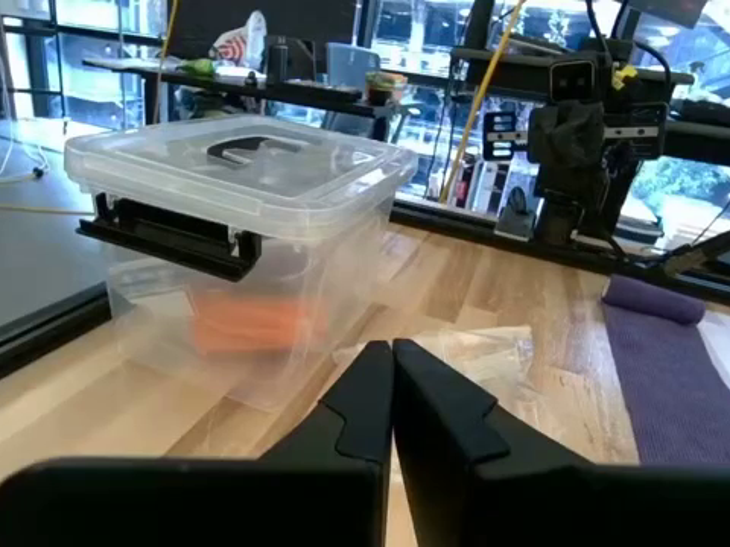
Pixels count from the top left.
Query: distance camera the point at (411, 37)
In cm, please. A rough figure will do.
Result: 293 centimeters or so.
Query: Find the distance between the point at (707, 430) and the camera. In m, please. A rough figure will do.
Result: 0.42 meters, roughly.
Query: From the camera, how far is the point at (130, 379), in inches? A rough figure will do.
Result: Somewhere near 14 inches.
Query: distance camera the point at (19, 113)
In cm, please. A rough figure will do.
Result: Depth: 384 centimeters.
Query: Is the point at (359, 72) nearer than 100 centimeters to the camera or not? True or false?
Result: false
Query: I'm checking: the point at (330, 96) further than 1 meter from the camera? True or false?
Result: true
